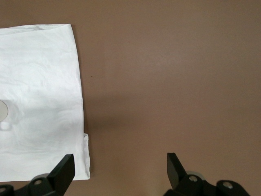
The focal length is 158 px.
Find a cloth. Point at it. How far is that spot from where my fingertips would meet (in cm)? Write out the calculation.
Where the fingertips would meet: pixel (121, 156), depth ≈ 16.4 cm
Cloth: pixel (37, 73), depth ≈ 58.6 cm
Forward = object depth − fingertip depth = 58.6 − 16.4 = 42.2 cm
Right of the fingertips ≈ -34.1 cm
Down from the fingertips ≈ -15.5 cm
Straight-line distance = √(forward² + right² + down²) = √(42.2² + (-34.1)² + (-15.5)²) = 56.4 cm
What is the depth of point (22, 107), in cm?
60.5
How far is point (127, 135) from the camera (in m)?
0.621
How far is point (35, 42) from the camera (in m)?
0.569
